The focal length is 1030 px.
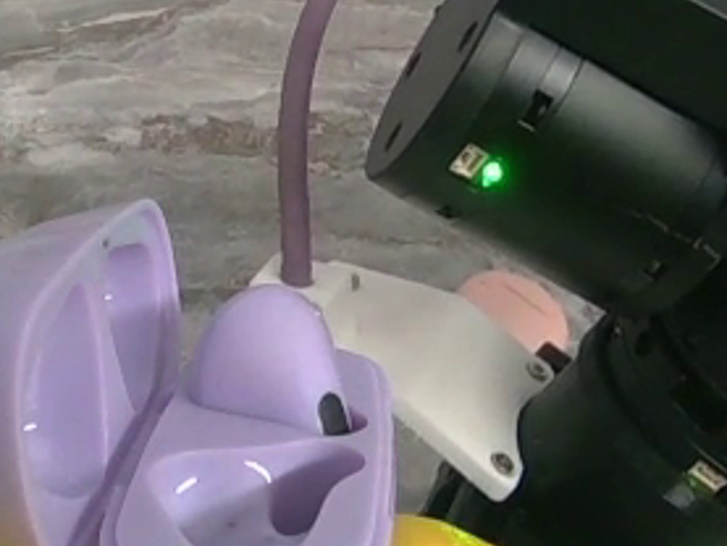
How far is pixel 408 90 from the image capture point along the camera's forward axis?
0.211m

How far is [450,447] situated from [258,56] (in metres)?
0.328

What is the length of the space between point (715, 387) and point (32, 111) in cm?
33.6

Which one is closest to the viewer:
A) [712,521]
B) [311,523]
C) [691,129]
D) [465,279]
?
[311,523]

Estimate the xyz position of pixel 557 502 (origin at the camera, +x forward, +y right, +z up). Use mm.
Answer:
(248, 44, -52)

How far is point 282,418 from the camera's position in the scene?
3.38 inches

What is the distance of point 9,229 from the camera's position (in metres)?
0.402

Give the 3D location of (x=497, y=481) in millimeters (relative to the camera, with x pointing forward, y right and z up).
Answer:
(249, 30, -48)

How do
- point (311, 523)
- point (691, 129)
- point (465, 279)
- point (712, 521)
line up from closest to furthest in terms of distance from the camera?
point (311, 523), point (691, 129), point (712, 521), point (465, 279)

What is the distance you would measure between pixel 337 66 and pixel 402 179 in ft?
1.198

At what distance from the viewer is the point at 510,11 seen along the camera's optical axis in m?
0.179

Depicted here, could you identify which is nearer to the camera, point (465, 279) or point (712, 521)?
point (712, 521)

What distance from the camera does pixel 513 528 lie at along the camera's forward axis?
0.822 feet

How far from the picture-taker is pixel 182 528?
0.077 metres

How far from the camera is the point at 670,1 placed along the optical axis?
17.3 centimetres

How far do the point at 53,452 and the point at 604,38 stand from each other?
0.440ft

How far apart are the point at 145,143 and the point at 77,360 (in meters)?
0.397

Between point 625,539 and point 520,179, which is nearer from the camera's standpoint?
point 520,179

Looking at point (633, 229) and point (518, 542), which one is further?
point (518, 542)

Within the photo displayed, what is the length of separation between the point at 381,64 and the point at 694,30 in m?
0.396

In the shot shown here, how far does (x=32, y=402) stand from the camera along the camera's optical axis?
0.224ft

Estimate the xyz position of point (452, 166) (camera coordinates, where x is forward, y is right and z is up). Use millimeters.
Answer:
(190, 16, 19)

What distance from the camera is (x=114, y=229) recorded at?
0.085m
